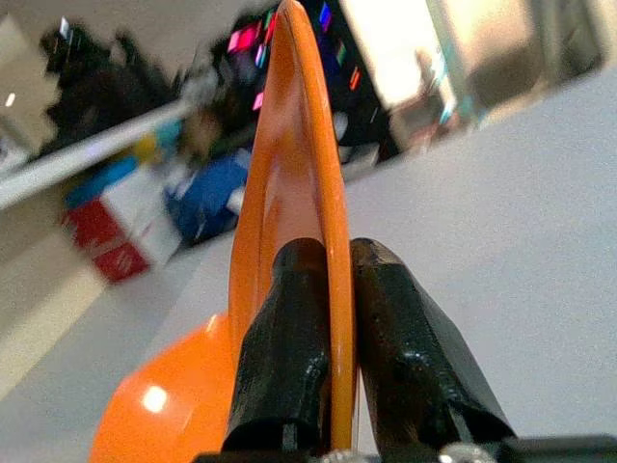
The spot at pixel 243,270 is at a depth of 20.9 cm.
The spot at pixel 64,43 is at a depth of 104.4 cm.
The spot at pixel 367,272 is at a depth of 7.5 cm.
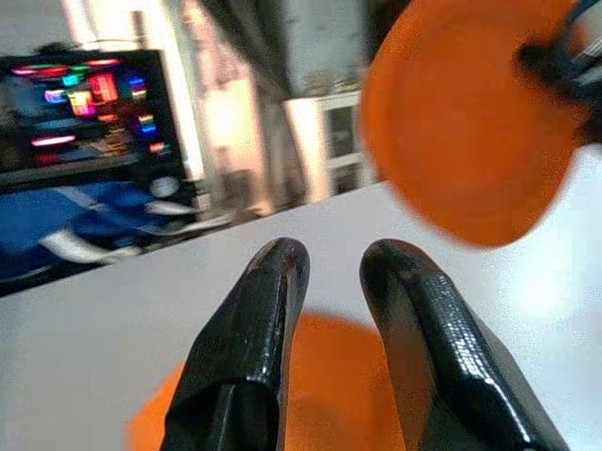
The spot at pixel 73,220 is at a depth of 74.0 cm.
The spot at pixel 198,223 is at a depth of 83.9 cm.
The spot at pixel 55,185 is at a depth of 88.2 cm.
